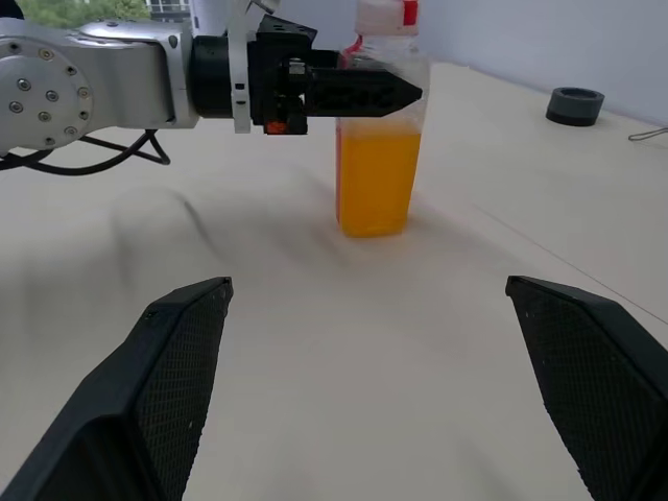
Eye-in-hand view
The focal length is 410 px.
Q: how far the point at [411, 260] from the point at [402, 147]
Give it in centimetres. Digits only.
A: 8.3
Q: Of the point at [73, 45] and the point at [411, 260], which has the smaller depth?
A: point at [73, 45]
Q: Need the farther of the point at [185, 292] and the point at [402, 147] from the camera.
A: point at [402, 147]
